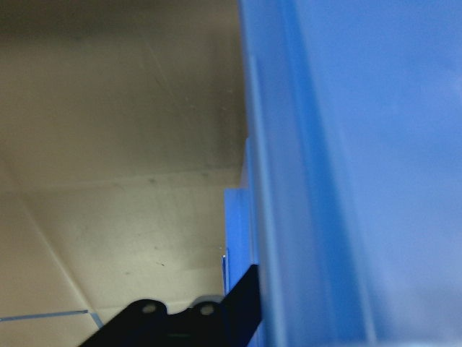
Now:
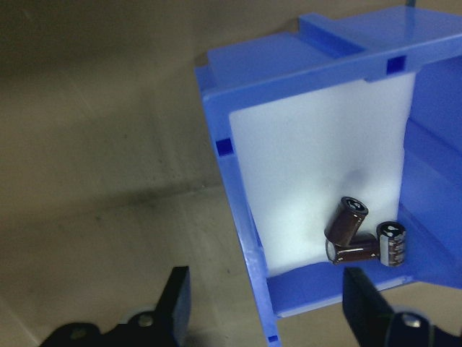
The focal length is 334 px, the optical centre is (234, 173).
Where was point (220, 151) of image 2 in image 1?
moved
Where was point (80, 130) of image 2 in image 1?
[152, 98]
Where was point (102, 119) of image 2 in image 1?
[174, 89]
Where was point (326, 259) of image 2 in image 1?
hidden
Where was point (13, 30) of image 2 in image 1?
out of view
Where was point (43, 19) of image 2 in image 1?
out of view
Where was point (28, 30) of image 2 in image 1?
out of view
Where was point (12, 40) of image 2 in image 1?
out of view
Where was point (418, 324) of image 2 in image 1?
on the gripper
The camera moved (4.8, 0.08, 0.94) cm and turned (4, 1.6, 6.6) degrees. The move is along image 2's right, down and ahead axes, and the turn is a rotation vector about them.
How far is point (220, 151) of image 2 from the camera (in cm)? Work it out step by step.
Same point in image 1: it moved, so can't triangulate
Depth by eye ≈ 18.1 cm
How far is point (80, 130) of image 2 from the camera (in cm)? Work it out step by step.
Same point in image 1: (152, 98)
Lens distortion: small
Without the rotation = (152, 98) rotated by (-4, -1.6, -6.6) degrees = (136, 132)
Shift in x = 136 - 80 = 56 px
Pixels from centre = 136 - 234 = -98 px
Depth = (focal length · move right - pixels from centre · move ahead) / shift = (334 · 4.8 - (-98) · 0.94) / 56 = (1603.2 - (-92.12)) / 56 = 1695.32 / 56 = 30.3 cm
